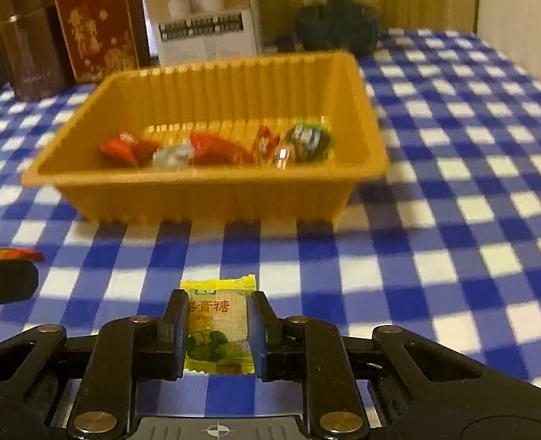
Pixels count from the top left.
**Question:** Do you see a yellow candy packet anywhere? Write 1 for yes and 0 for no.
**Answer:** 1

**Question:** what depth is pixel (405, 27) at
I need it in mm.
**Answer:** 647

